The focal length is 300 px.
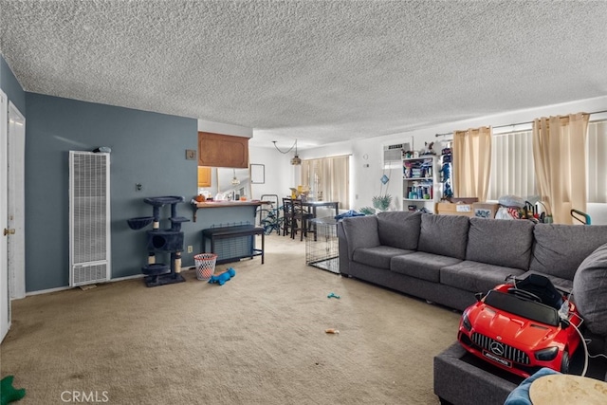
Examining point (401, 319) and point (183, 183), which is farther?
point (183, 183)

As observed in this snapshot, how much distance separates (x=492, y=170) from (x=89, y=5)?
5378mm

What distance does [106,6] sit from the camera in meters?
1.85

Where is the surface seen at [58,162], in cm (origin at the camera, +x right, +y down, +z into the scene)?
(-297, -48, 362)

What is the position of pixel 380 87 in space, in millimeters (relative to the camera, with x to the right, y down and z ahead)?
(880, -1307, 3404)

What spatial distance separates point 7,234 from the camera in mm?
2477

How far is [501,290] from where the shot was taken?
1.91 m

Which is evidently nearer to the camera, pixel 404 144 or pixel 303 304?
pixel 303 304

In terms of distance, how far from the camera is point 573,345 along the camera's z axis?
5.08 feet

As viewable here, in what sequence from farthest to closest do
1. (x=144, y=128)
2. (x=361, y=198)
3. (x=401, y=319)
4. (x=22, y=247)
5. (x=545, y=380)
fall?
(x=361, y=198) > (x=144, y=128) > (x=22, y=247) > (x=401, y=319) > (x=545, y=380)

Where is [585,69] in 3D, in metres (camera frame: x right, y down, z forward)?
(2.75, -1.29, 2.91)

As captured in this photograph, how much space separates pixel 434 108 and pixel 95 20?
13.1ft

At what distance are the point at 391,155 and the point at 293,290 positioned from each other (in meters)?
3.90

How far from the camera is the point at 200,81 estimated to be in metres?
3.14

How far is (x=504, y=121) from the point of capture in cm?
466

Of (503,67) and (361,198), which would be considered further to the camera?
(361,198)

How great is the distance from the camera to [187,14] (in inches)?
76.8

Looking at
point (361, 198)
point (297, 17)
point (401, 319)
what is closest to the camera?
point (297, 17)

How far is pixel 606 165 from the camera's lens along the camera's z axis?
3.85m

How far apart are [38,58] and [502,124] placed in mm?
5776

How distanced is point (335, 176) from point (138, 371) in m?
6.23

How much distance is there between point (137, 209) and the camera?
4.19 meters

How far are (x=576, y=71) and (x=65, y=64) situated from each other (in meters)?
4.86
